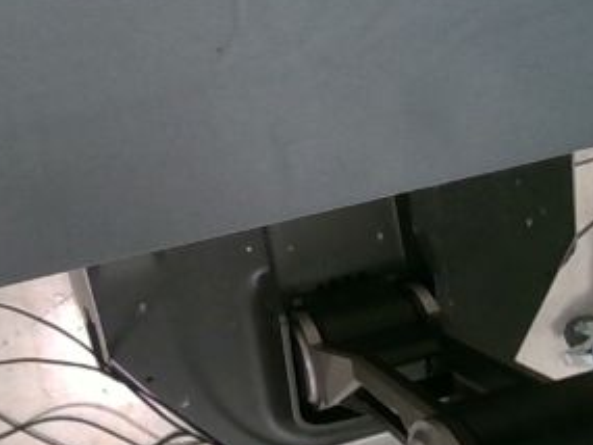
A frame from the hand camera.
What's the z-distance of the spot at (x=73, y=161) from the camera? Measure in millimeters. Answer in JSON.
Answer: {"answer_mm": 281}
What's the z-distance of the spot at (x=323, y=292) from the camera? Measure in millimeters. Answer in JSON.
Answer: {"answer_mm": 1020}
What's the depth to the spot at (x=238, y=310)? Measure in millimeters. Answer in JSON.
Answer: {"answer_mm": 989}
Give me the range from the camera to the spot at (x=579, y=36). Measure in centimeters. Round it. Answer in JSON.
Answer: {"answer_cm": 33}
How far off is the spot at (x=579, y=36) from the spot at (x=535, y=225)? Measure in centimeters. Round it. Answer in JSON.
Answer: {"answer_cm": 75}
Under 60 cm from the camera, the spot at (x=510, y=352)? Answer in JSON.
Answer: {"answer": false}
